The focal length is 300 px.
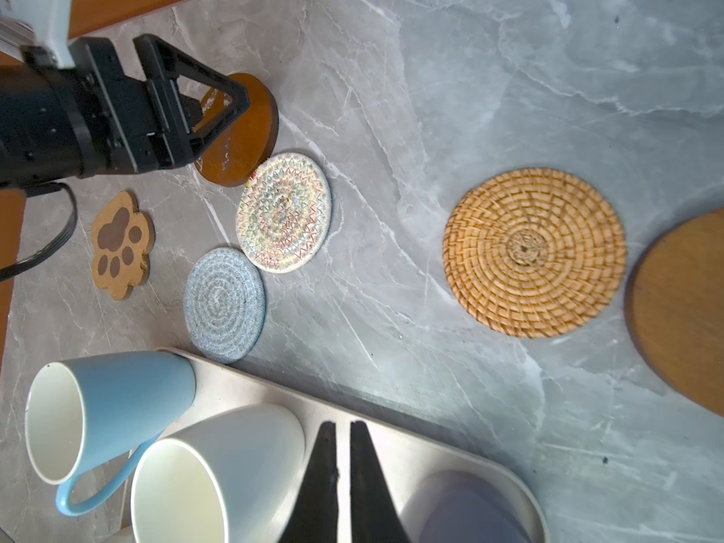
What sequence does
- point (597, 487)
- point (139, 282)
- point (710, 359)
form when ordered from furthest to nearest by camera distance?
point (139, 282) > point (597, 487) > point (710, 359)

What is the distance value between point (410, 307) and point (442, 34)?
20.7cm

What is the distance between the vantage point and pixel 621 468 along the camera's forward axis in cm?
19.2

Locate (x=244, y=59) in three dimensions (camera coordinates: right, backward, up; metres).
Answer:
(-0.127, -0.317, 0.214)

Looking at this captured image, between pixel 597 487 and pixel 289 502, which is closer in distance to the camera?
pixel 597 487

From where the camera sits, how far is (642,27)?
0.199m

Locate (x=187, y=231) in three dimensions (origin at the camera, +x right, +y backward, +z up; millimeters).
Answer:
(-196, -331, 42)

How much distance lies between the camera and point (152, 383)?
26.6 cm

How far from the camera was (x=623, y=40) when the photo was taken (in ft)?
0.663

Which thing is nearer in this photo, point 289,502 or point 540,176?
point 540,176

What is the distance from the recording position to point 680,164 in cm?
19.0

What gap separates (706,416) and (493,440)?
0.368 ft

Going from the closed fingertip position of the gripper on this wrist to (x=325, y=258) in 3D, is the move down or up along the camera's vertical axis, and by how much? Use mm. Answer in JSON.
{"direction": "up", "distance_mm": 59}

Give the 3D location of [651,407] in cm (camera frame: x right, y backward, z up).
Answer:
(16.9, -18.9, -7.4)

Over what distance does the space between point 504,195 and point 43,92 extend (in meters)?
0.280

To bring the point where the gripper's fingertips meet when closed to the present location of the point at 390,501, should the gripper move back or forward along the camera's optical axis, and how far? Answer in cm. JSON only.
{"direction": "back", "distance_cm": 2.8}

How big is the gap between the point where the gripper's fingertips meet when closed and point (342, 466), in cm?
18.4

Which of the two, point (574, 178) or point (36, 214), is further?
point (36, 214)

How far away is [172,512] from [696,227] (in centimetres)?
36.2

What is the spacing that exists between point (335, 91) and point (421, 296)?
19.1 centimetres

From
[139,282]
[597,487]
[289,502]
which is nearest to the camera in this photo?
[597,487]

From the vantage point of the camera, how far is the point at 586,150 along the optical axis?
206 mm

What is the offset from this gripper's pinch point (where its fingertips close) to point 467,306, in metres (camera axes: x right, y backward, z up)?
(0.080, -0.125, 0.025)

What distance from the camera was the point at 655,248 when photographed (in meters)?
0.184

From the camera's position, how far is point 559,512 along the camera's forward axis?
0.202 meters

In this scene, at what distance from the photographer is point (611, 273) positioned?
19.4 cm

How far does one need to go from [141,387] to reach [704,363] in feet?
1.262
